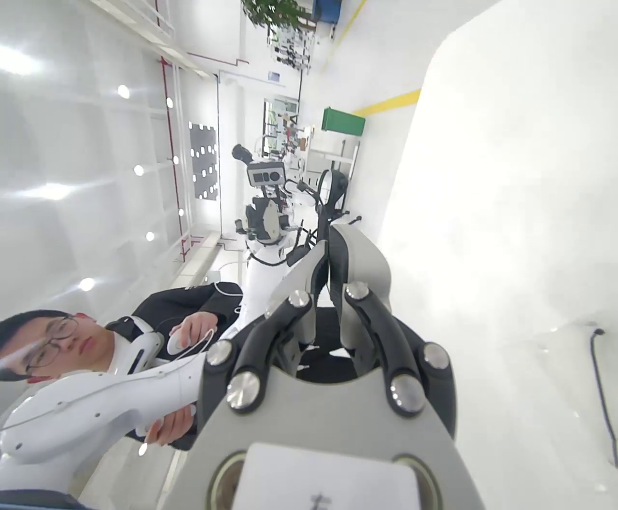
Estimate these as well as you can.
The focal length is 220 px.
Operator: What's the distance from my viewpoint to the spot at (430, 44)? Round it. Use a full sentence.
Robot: The spot at (430, 44) lies at roughly 148 centimeters from the camera.
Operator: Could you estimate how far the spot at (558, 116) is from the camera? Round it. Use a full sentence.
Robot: The spot at (558, 116) has a depth from the camera of 21 centimeters.
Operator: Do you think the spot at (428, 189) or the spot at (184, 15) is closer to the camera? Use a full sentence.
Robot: From the camera's viewpoint, the closer of the spot at (428, 189) and the spot at (184, 15) is the spot at (428, 189).
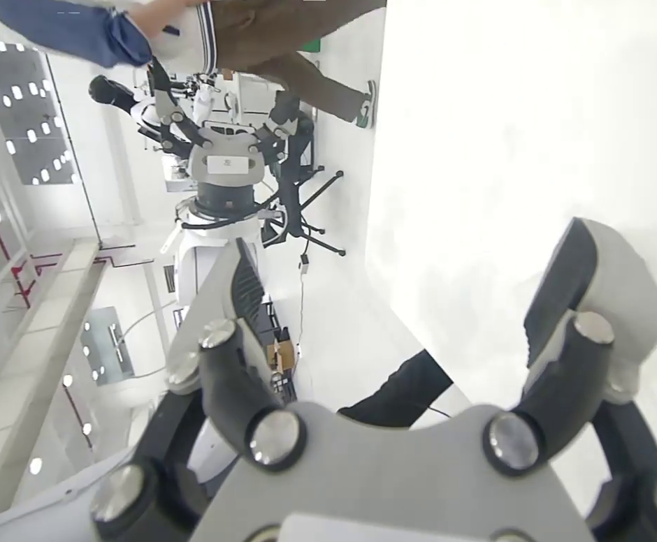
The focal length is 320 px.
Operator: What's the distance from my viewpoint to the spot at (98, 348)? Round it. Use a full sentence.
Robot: The spot at (98, 348) lies at roughly 683 centimeters from the camera.
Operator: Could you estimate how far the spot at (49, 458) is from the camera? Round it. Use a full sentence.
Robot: The spot at (49, 458) has a depth from the camera of 604 centimeters.
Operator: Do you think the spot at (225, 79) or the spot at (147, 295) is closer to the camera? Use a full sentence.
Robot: From the camera's viewpoint, the closer of the spot at (225, 79) and the spot at (147, 295) is the spot at (225, 79).
